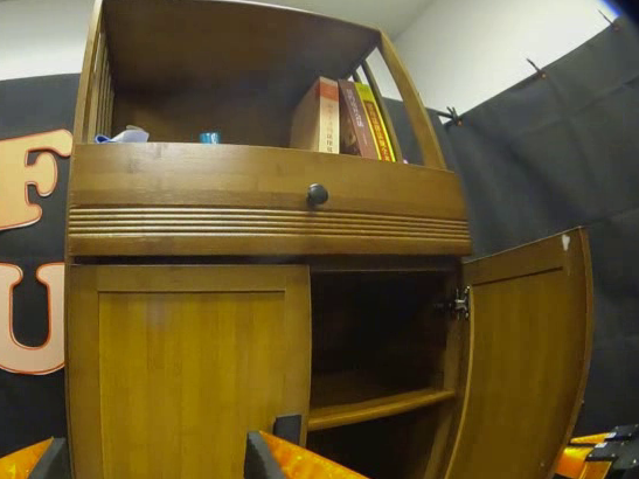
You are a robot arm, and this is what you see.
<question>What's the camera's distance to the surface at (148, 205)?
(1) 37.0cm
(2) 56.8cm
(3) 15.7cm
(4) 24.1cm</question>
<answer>1</answer>
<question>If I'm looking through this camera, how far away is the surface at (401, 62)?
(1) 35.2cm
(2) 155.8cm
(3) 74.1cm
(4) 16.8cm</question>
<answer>3</answer>
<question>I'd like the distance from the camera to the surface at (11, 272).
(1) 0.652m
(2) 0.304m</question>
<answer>1</answer>
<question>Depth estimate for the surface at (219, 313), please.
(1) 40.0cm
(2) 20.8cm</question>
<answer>1</answer>
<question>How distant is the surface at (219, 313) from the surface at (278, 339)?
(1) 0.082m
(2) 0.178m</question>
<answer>1</answer>
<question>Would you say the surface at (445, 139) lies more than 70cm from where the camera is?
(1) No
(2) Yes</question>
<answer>2</answer>
